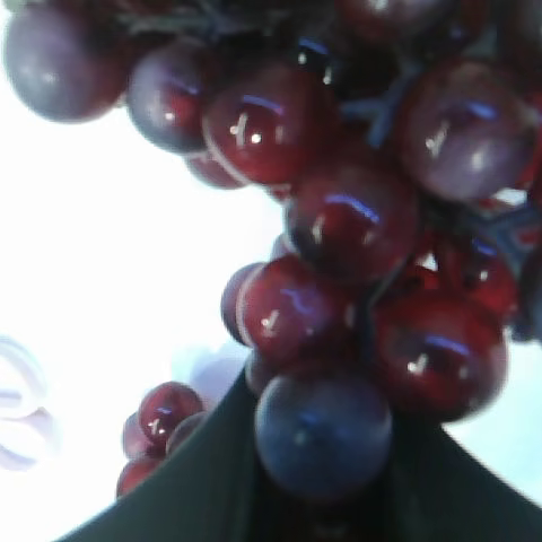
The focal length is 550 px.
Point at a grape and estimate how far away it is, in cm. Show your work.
Location: (322, 424)
Edges: (255, 438), (390, 438)
Apparent size = 390 − 255 = 135 px
Actual size ≈ 1.8 cm
Depth = focal length × actual size / apparent size = 550 × 1.8 / 135 = 7.3 cm
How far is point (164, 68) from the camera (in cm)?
8.6
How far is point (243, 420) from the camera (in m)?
0.088
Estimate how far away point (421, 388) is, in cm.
7.9
